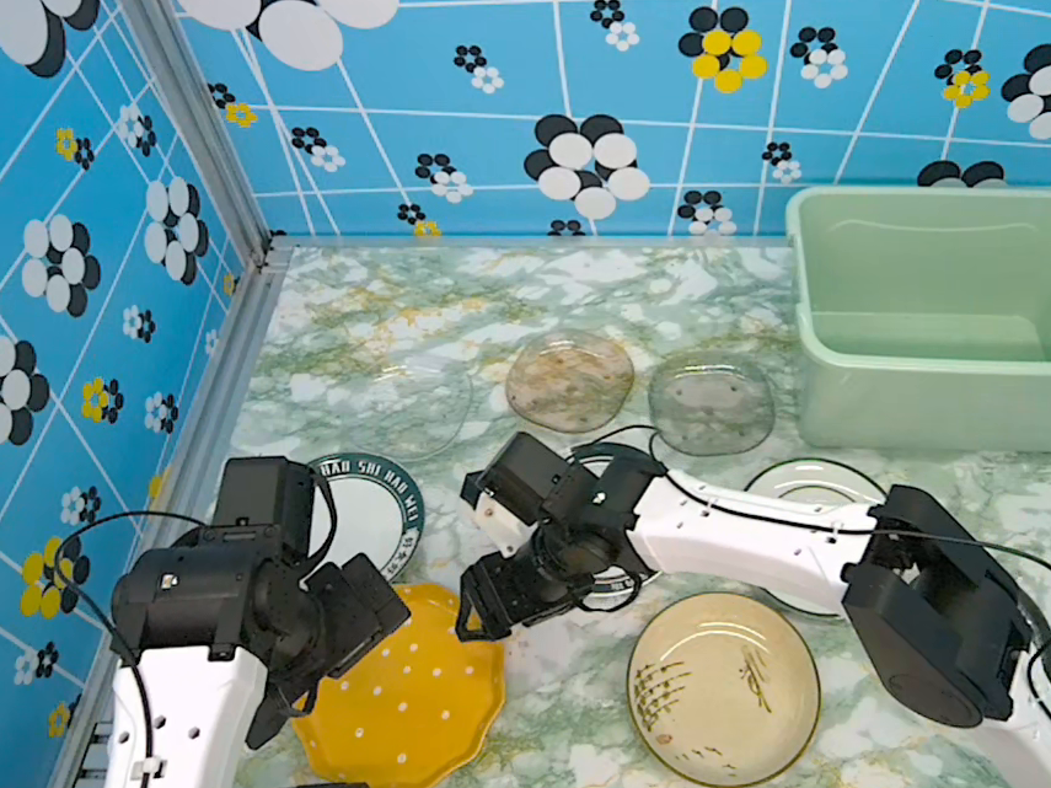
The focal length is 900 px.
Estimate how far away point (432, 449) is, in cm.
102.3
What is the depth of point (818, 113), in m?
1.12
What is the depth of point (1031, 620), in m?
0.89
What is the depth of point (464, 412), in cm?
104.5
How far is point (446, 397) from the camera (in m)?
1.07
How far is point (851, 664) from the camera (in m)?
0.87
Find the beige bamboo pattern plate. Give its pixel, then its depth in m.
(724, 689), 0.855 m
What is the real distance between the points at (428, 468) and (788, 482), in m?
0.40
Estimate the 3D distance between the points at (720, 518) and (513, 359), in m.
0.53
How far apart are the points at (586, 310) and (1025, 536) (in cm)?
56.9
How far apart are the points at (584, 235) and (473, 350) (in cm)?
25.4
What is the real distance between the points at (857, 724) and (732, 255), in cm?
60.4
